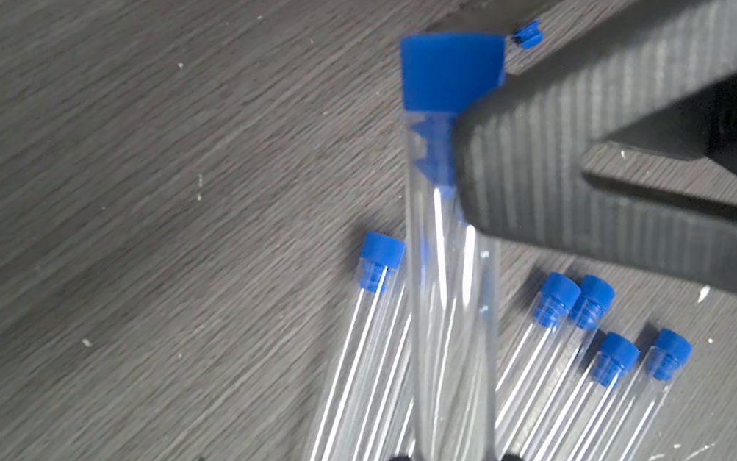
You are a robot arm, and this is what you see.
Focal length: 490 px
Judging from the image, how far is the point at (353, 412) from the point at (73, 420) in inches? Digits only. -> 3.6
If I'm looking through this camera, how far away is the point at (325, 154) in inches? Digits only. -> 7.8
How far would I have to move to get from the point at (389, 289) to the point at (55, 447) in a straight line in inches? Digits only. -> 4.6
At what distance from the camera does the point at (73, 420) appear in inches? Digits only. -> 7.0
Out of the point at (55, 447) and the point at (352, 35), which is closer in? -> point at (55, 447)
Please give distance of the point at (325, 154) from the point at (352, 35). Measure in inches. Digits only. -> 1.9
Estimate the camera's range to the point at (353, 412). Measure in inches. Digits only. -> 7.6
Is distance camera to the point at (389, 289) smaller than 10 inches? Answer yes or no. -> yes
